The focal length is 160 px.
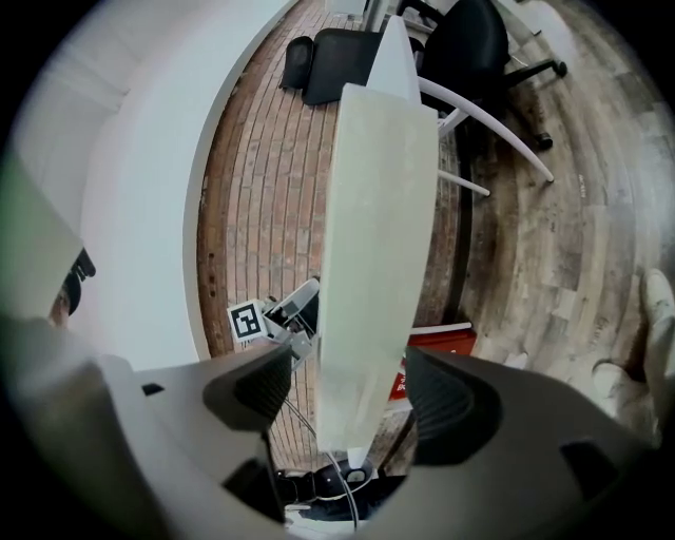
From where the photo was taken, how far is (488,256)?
0.71 meters

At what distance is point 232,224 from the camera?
63.9cm

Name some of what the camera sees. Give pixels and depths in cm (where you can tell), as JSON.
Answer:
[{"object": "red box", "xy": [451, 341], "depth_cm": 76.2}, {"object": "folder", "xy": [374, 233]}]

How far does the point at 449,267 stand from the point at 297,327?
93.3cm

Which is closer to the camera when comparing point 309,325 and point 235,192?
point 309,325

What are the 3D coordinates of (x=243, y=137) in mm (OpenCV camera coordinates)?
(-486, -656, 569)

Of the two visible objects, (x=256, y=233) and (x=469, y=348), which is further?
(x=469, y=348)

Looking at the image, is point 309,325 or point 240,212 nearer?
point 309,325

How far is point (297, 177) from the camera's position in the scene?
0.64 m

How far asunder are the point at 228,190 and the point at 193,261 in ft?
1.21

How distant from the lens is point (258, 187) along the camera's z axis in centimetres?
62.5

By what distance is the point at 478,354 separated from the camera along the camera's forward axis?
0.74 m

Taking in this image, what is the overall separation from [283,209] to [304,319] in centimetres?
54.3

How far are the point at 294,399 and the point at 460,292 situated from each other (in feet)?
4.17

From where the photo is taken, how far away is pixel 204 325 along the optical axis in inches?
26.98

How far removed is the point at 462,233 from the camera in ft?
2.67

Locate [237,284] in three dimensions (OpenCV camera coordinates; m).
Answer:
(-0.503, 0.065, 0.687)

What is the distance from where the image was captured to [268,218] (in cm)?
65.4
